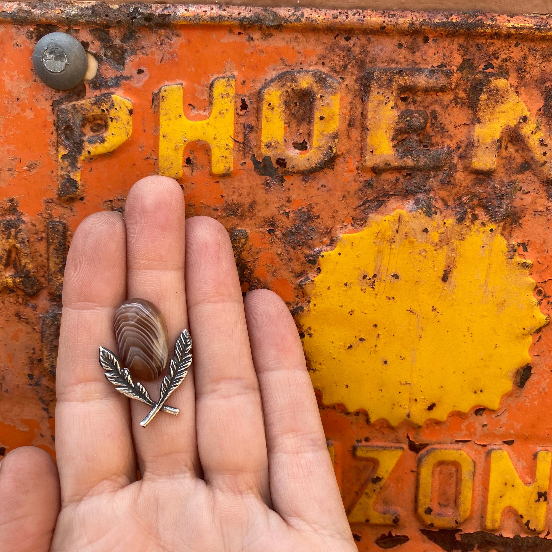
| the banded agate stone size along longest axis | 0.02 m |
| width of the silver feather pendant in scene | 0.02 m |
